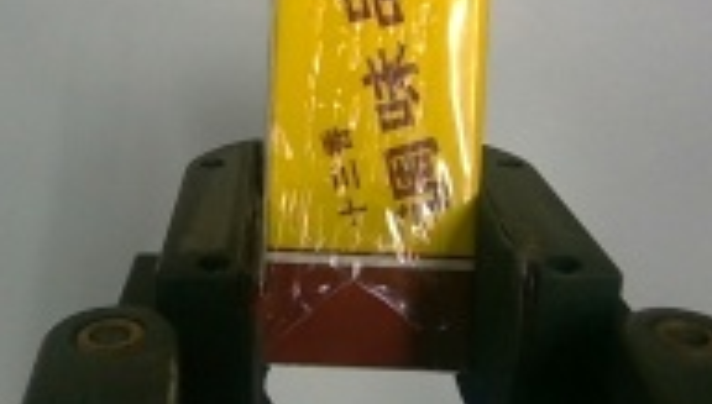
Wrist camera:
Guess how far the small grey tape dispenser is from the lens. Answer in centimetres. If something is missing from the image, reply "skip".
skip

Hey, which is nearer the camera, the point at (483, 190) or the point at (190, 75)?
The closer one is the point at (483, 190).

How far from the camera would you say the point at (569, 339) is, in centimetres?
Around 7.8 centimeters.

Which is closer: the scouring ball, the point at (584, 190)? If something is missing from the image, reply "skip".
skip

